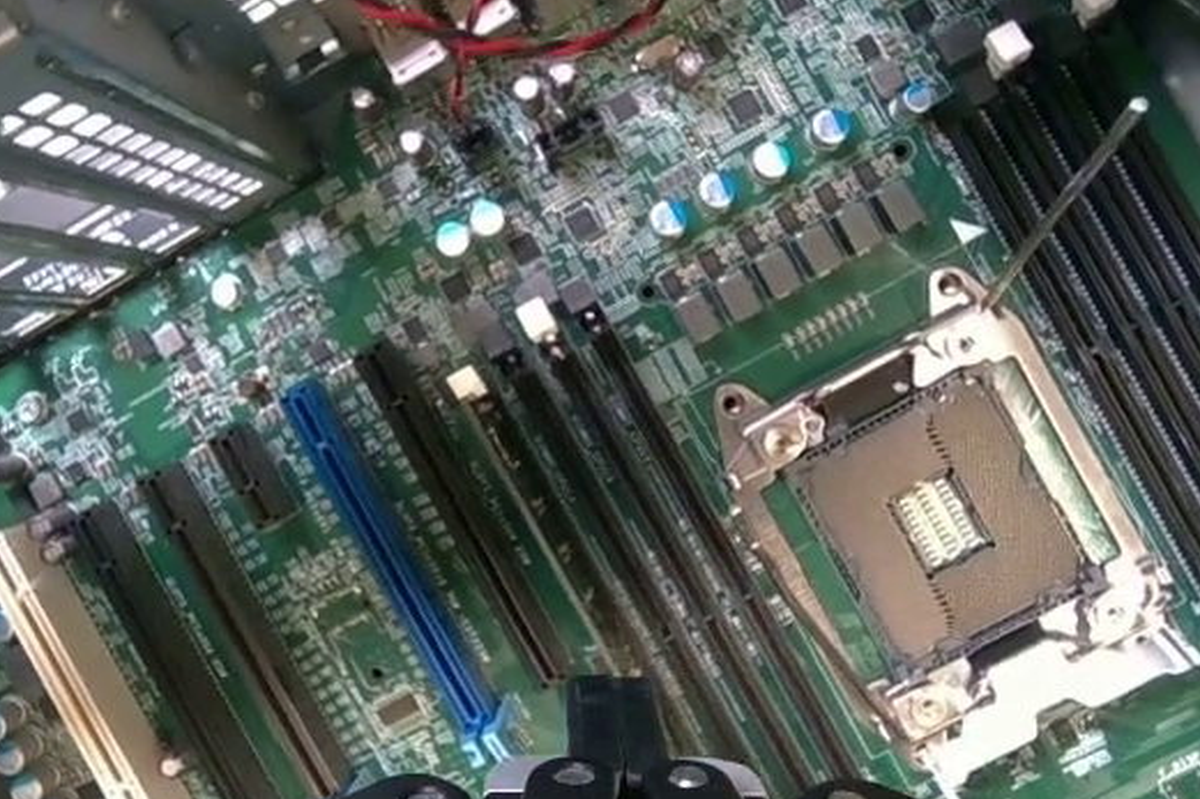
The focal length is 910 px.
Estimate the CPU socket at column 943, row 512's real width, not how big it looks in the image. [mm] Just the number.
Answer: 79
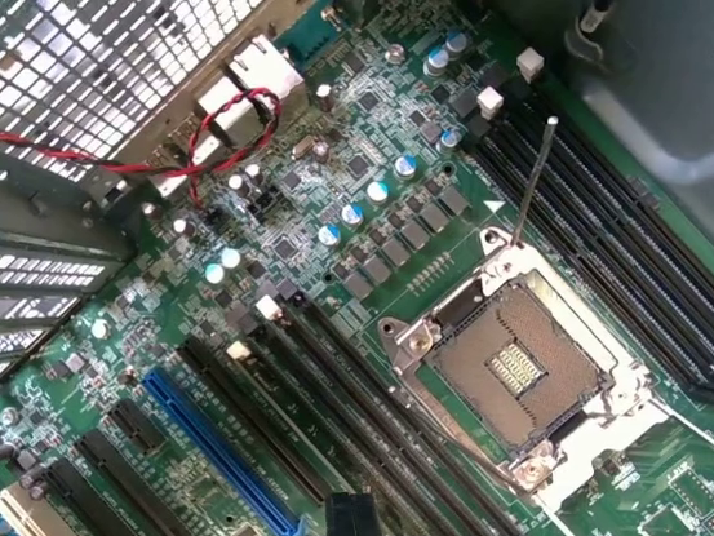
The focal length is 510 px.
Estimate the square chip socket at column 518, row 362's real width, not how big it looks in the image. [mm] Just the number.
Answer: 88
